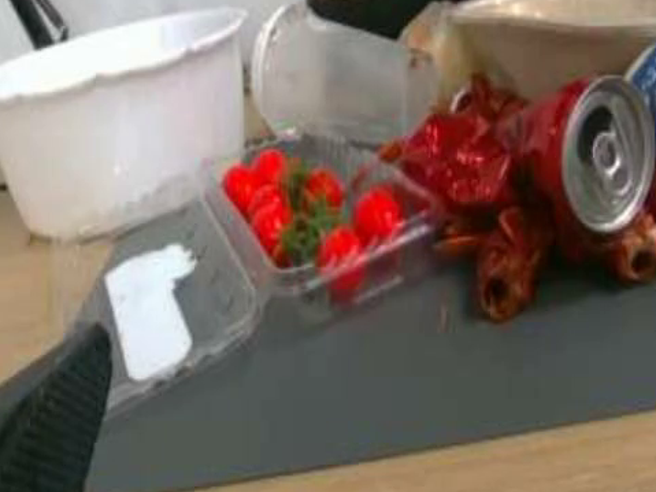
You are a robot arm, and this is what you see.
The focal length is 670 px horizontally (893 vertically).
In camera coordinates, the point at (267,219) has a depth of 36.8 centimetres.
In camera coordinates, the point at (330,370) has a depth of 28.5 centimetres.
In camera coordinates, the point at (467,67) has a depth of 51.0 centimetres.
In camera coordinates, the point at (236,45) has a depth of 48.1 centimetres.
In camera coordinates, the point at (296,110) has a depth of 52.8 centimetres.
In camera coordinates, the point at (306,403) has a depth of 27.0 centimetres.
